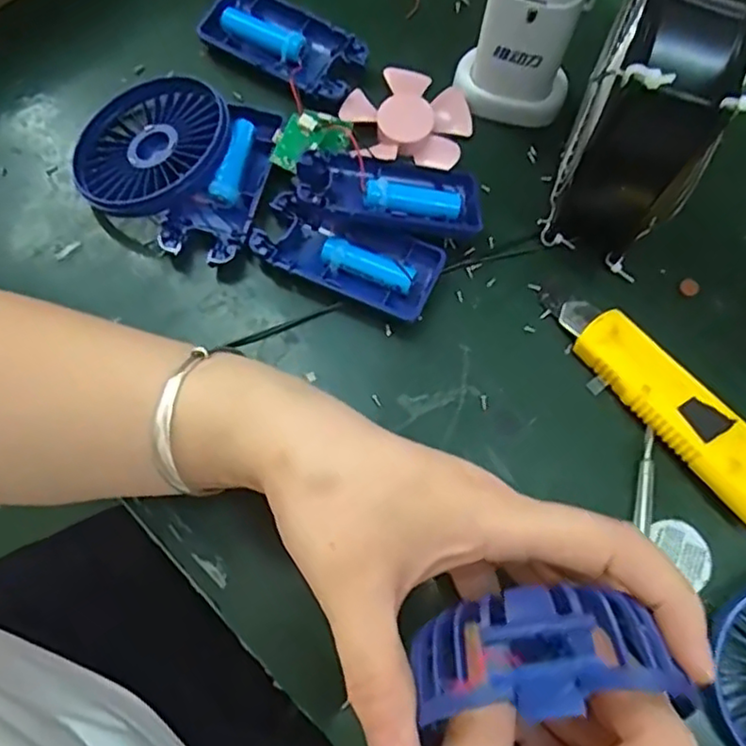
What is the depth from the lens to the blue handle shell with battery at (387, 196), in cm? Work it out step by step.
Edges: (292, 180), (481, 210)
Physical span across the line of sight ≈ 9.9 cm
Apparent span = √((481 − 292)² + (210 − 180)²) = 191 px
Focal length ≈ 650 px
Depth = focal length × physical span / apparent span = 650 × 9.9 / 191 = 33.7 cm
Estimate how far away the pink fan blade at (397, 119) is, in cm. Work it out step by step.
Edges: (339, 117), (472, 117)
Physical span across the line of sight ≈ 7.4 cm
Apparent span = 472 − 339 = 133 px
Depth = focal length × physical span / apparent span = 650 × 7.4 / 133 = 36.2 cm
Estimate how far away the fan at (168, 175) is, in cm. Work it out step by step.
Edges: (86, 126), (259, 202)
Physical span across the line of sight ≈ 9.9 cm
Apparent span = √((259 − 86)² + (202 − 126)²) = 189 px
Depth = focal length × physical span / apparent span = 650 × 9.9 / 189 = 34.0 cm
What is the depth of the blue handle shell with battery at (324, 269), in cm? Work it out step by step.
Edges: (252, 228), (427, 301)
Physical span across the line of sight ≈ 9.8 cm
Apparent span = √((427 − 252)² + (301 − 228)²) = 190 px
Depth = focal length × physical span / apparent span = 650 × 9.8 / 190 = 33.5 cm
